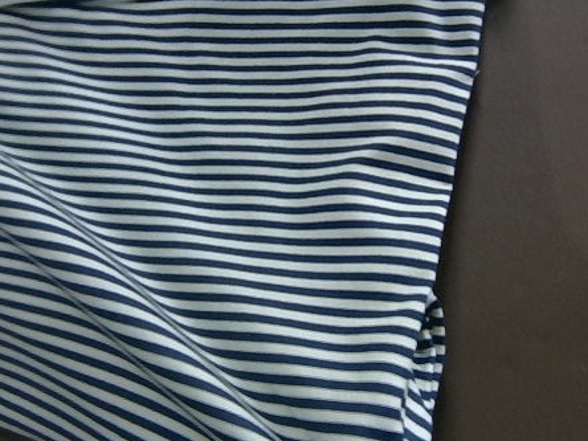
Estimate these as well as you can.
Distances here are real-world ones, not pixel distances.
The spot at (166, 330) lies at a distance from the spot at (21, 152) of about 114 mm.
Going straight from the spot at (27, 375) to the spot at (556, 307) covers 209 mm.
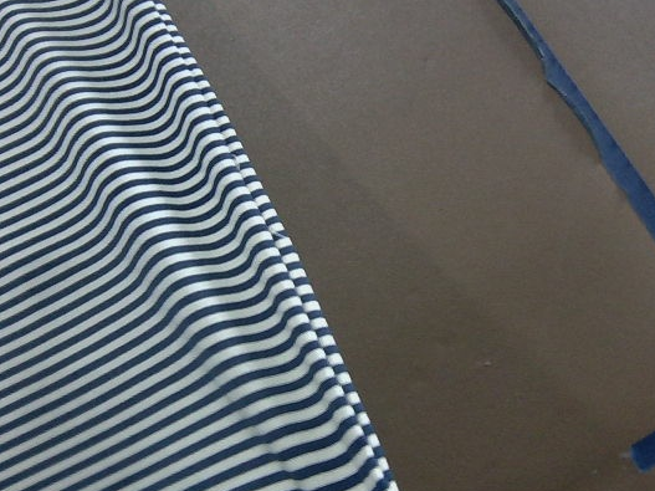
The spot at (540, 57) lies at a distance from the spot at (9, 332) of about 237 mm.
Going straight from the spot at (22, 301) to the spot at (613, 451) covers 226 mm.
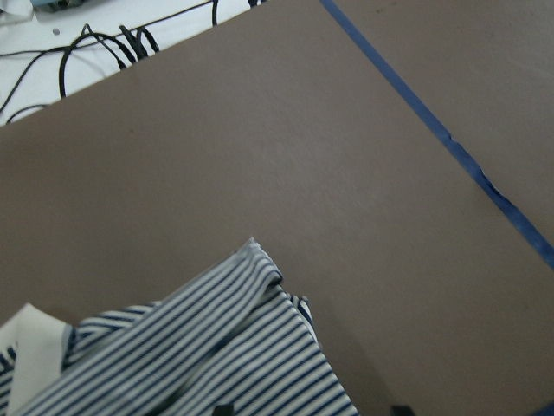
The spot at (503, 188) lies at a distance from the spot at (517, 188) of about 9 mm.
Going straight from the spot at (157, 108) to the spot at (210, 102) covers 49 mm.
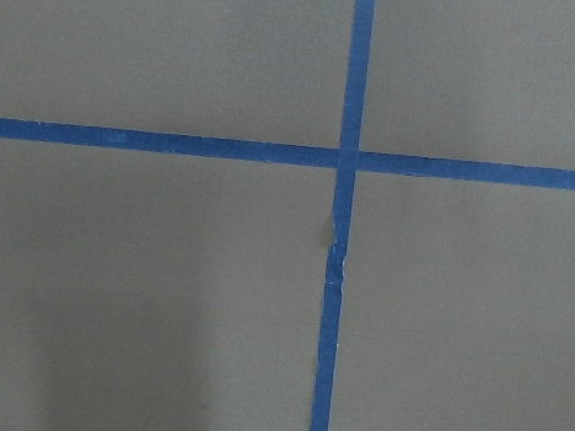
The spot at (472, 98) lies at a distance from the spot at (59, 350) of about 256 mm.
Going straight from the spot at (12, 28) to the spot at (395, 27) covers 197 mm.
